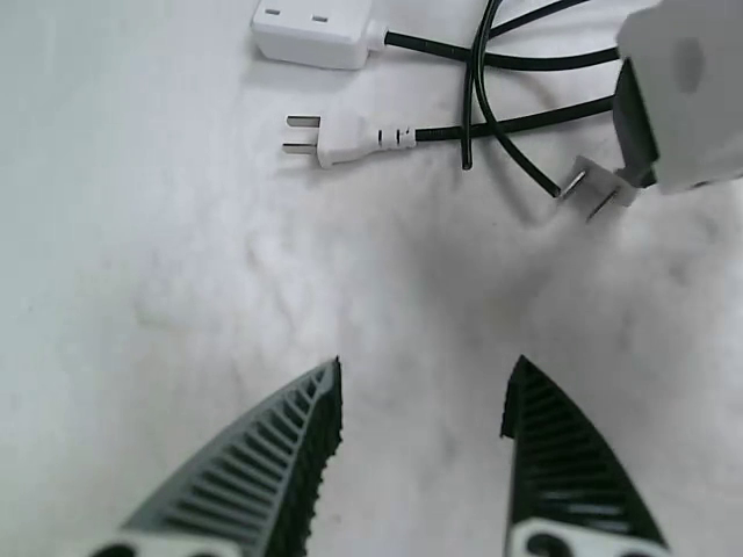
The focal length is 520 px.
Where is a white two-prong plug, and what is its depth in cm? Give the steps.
Pixel: (346, 136)
Edges: (283, 144), (415, 134)
Size in the image = √((415 − 283)² + (144 − 134)²) = 132 px
Real size ≈ 5.6 cm
Distance from the camera = focal length × real size / size in the image = 520 × 5.6 / 132 = 22.1 cm
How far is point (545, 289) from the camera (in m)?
0.179
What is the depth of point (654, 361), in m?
0.165
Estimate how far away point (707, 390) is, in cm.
15.9
